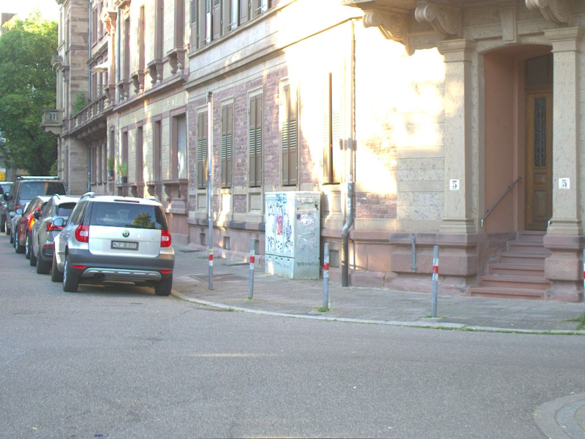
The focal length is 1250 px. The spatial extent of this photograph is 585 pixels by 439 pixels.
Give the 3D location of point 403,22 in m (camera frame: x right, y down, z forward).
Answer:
(1.80, -3.14, 20.16)

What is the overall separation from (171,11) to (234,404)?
33177 mm

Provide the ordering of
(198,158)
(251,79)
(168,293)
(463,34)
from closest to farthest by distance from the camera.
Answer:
1. (168,293)
2. (463,34)
3. (251,79)
4. (198,158)

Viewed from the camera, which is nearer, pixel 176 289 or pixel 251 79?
pixel 176 289

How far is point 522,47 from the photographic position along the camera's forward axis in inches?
803

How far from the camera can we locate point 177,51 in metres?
38.6

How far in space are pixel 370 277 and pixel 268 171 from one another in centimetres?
848

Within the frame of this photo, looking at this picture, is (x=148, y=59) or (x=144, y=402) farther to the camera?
(x=148, y=59)

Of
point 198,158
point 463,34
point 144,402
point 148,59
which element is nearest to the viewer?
point 144,402

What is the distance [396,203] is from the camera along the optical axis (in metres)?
21.0

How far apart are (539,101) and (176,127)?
19490 mm

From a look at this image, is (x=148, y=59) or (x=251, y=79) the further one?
(x=148, y=59)

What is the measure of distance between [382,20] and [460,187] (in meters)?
3.31

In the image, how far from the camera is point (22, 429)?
7.48 metres

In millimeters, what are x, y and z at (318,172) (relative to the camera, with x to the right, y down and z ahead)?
(496, -907, 24208)

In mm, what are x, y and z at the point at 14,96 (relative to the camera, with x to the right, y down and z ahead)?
(-17757, -7792, 79866)

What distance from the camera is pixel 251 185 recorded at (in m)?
29.6

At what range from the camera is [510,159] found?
20193 millimetres

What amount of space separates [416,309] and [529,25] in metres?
5.22

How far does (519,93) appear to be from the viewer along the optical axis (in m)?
20.4

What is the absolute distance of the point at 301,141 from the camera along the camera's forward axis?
25.3 meters

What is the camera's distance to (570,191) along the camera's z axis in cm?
1854

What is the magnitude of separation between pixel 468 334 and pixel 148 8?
1303 inches
